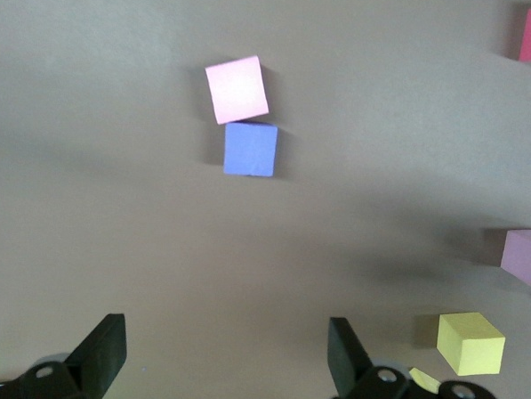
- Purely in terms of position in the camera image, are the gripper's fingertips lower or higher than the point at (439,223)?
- lower
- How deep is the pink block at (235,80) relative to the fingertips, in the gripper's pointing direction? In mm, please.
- 233 mm
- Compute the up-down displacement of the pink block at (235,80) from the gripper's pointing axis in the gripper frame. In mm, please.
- up by 179 mm
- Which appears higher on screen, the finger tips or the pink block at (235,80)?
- the pink block at (235,80)
